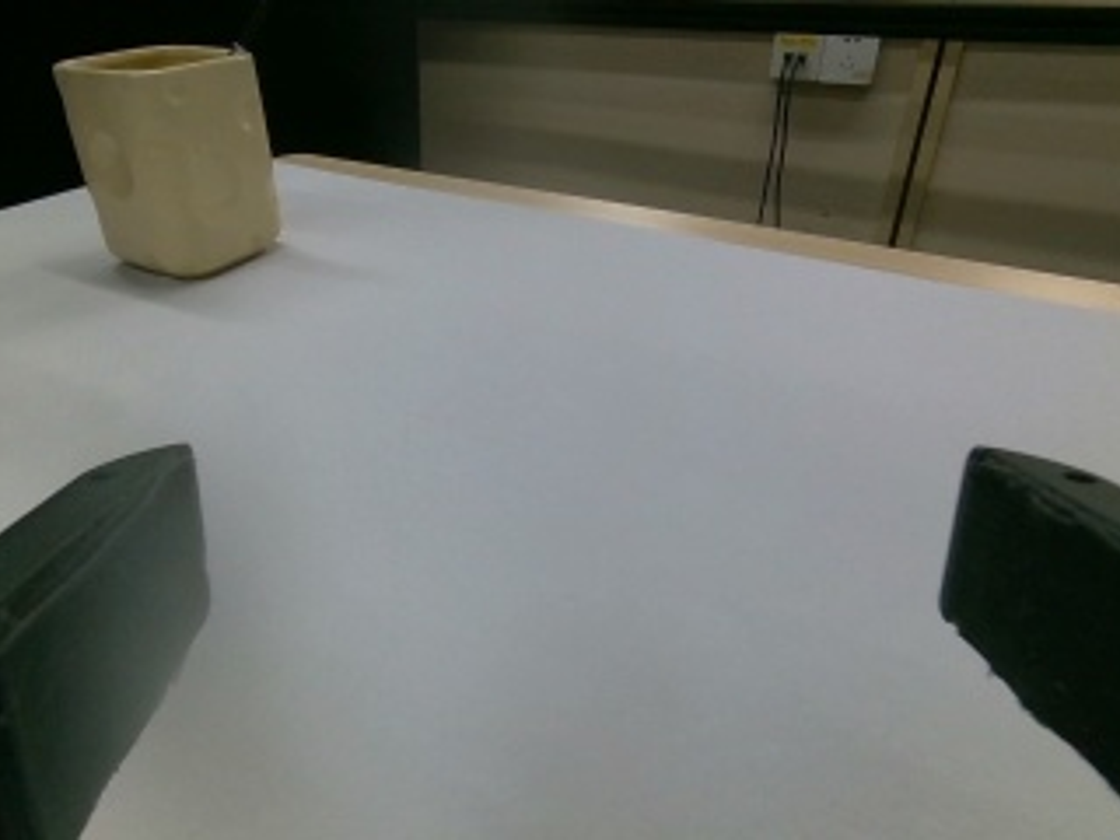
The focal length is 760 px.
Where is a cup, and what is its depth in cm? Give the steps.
Pixel: (166, 120)
Edge pixels: (87, 178), (268, 139)
Size in the image = √((268 − 87)² + (178 − 139)²) = 185 px
Real size ≈ 9.7 cm
Distance = focal length × real size ÷ size in the image = 760 × 9.7 ÷ 185 = 39.8 cm
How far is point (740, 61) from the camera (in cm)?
138.0
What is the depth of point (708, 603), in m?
0.21
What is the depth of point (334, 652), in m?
0.20
